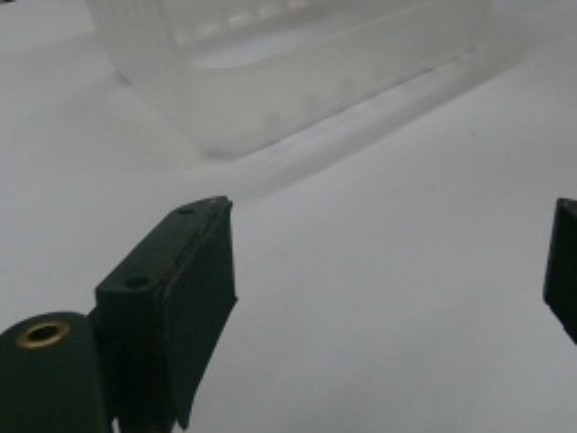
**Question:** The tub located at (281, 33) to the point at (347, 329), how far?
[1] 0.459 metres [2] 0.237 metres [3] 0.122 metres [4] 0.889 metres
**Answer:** 2

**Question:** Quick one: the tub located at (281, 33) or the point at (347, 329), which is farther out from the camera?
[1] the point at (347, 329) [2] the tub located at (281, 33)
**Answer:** 2

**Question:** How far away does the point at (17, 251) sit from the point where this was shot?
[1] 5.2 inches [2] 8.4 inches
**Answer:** 2

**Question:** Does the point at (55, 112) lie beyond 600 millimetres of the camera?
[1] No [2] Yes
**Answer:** 1

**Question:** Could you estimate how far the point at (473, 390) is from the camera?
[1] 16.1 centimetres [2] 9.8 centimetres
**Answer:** 1

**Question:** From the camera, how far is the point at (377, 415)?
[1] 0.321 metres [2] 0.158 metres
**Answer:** 2

